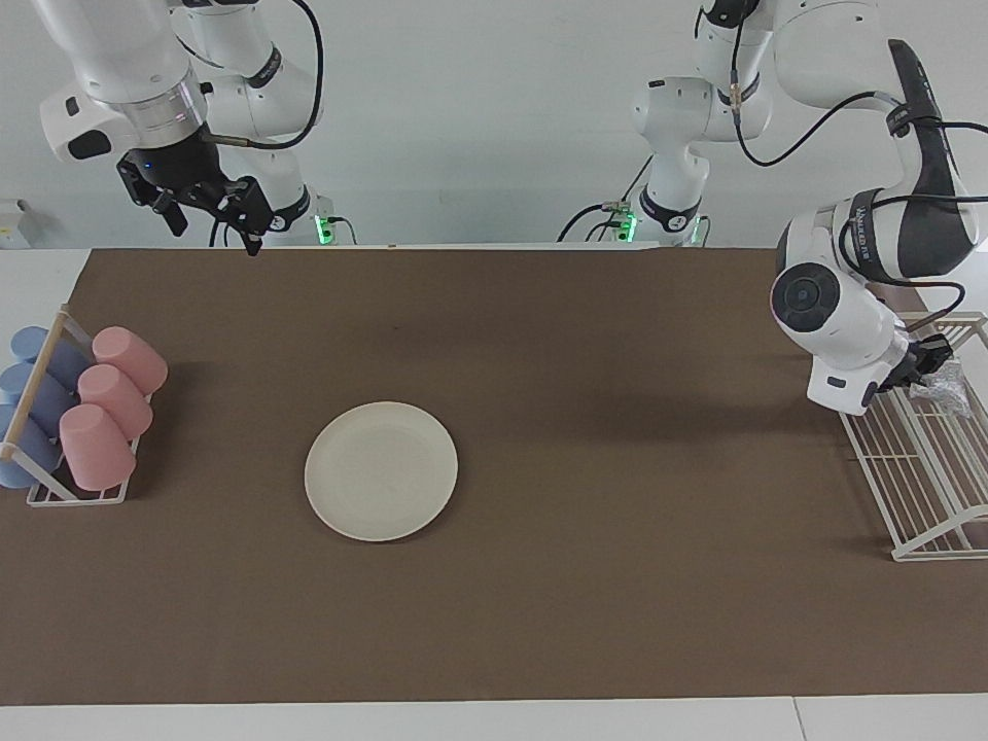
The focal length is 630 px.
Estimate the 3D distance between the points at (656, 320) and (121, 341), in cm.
87.1
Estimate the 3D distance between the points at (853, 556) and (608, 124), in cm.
128.0
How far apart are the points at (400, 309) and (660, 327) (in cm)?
47.1
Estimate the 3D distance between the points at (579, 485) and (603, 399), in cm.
16.3
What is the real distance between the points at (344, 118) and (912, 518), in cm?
153.7
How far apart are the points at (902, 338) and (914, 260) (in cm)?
11.0
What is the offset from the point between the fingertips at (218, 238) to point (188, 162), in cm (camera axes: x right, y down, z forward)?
3.0, -3.9, -14.0
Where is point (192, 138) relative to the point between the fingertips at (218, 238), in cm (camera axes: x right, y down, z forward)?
3.7, -5.8, -14.6
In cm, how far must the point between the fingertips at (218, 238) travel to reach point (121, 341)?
30.9
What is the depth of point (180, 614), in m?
0.838
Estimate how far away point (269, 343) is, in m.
1.105
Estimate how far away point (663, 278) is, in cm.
120.8
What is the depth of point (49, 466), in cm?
87.3
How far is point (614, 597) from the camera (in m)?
0.862
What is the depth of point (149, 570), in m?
0.870
